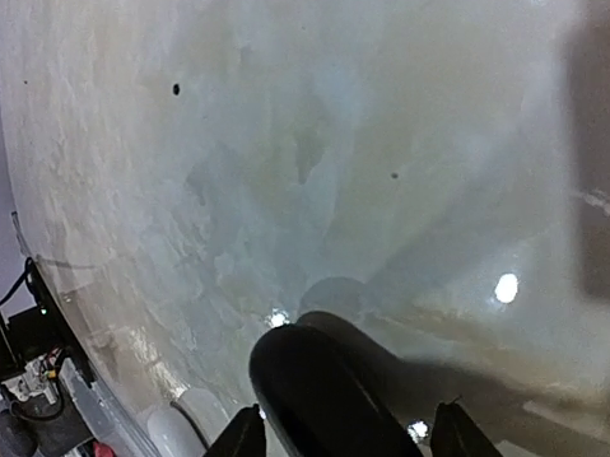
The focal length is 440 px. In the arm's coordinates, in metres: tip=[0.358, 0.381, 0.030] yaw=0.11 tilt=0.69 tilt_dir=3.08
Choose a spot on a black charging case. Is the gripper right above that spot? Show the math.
Black charging case: pixel (336, 421)
Where the gripper would land: (349, 427)
Error right in the image ≈ -0.002 m
Error up in the image ≈ 0.003 m
Image right, in the arm's axes = (cos(yaw), sin(yaw)) = (cos(0.11), sin(0.11)) = (0.994, 0.110)
Image up, in the arm's axes = (-sin(yaw), cos(yaw)) = (-0.110, 0.994)
Move = error right × image right + error up × image up = -0.002 × (0.994, 0.110) + 0.003 × (-0.110, 0.994) = (-0.002, 0.003) m
Goal = tip + move = (0.358, 0.381) + (-0.002, 0.003) = (0.356, 0.384) m
Length of the move = √((-0.002)² + 0.003²) = 0.004 m
Lined up (within 0.02 m)? 0.004 < 0.02, so yes
